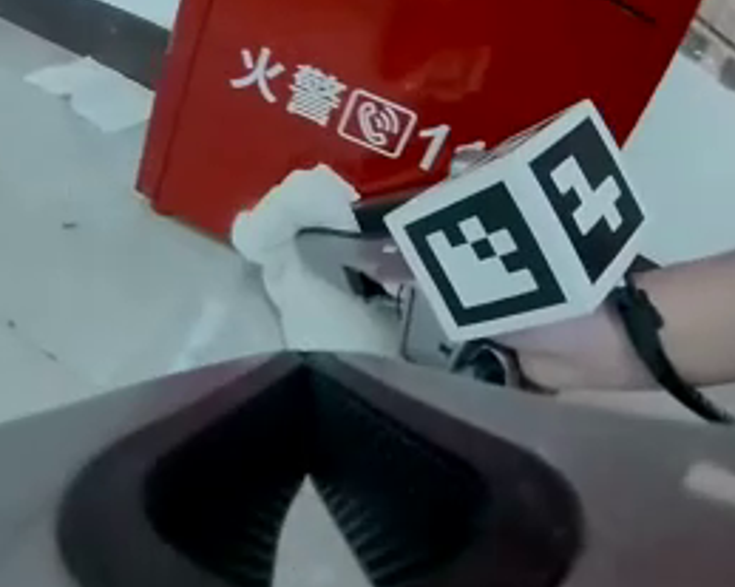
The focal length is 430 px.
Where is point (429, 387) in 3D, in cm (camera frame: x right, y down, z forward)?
(1.4, 2.1, 9.9)

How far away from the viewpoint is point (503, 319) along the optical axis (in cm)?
17.3

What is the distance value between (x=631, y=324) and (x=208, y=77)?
11.57 inches

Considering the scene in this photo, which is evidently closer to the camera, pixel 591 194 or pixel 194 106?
pixel 591 194

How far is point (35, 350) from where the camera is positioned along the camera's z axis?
23.0 centimetres

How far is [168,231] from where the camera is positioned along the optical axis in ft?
1.138

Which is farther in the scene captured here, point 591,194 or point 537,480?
point 591,194

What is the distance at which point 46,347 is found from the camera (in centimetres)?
23.5

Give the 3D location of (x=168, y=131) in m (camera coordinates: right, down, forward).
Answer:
(-0.154, -0.119, 0.291)

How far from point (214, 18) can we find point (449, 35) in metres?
0.162

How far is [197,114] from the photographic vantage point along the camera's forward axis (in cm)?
28.2

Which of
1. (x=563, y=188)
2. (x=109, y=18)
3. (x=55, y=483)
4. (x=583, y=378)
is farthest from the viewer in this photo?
(x=109, y=18)

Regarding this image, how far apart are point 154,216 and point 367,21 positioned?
0.250 metres

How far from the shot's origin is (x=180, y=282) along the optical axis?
32.1 centimetres

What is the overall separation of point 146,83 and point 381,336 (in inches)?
18.58

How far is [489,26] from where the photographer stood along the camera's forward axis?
231mm

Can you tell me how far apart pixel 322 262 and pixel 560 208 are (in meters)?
0.158

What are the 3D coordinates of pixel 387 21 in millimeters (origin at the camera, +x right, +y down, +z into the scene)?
(17, -167, 232)

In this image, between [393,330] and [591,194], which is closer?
[591,194]

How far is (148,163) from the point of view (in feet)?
1.022

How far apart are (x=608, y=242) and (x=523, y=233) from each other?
40 mm

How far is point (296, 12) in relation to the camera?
0.759 feet

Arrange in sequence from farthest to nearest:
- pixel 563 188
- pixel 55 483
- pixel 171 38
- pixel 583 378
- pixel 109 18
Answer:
pixel 109 18, pixel 171 38, pixel 583 378, pixel 563 188, pixel 55 483
